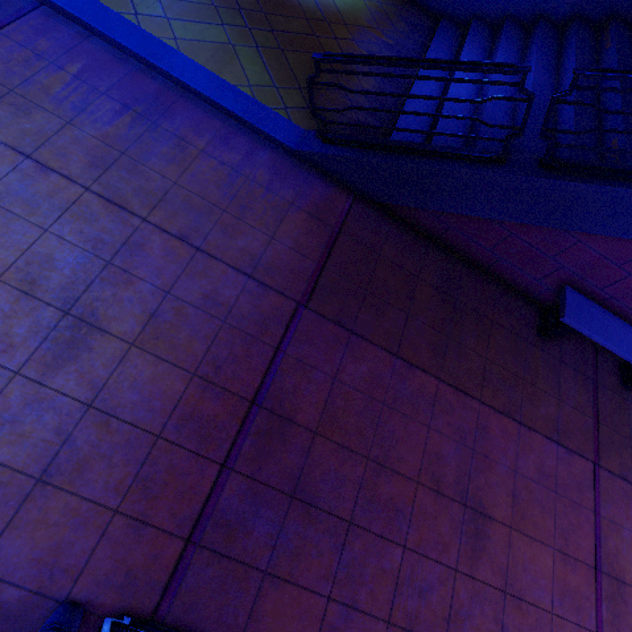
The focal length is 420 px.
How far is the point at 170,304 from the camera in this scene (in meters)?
4.81

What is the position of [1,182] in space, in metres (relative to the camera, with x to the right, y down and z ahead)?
(-3.38, -1.45, 4.66)

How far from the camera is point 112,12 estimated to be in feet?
19.7

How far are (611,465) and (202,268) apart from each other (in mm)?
6595

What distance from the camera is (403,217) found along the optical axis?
6.65 metres

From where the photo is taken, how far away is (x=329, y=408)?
5.01 m

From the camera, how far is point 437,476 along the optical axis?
5174mm

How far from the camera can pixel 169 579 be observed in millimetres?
3857

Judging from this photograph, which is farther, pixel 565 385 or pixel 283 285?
pixel 565 385

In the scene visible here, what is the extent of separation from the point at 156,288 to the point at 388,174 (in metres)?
3.56

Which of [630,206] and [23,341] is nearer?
[23,341]

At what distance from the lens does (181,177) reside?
5.50m

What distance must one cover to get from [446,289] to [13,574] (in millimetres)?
5853

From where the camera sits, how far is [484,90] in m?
7.70

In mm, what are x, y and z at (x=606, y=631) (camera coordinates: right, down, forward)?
(3589, 3872, 5192)

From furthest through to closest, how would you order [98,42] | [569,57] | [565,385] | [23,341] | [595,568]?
1. [569,57]
2. [565,385]
3. [98,42]
4. [595,568]
5. [23,341]

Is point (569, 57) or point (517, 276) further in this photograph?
point (569, 57)

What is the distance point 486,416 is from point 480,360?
2.67 feet

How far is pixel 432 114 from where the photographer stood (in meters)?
5.31

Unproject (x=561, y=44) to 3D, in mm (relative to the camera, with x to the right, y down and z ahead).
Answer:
(5266, -5826, 8621)

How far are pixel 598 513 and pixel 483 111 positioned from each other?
6537mm

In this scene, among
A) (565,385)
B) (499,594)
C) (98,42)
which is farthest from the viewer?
(565,385)

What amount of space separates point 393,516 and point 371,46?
8.32 m
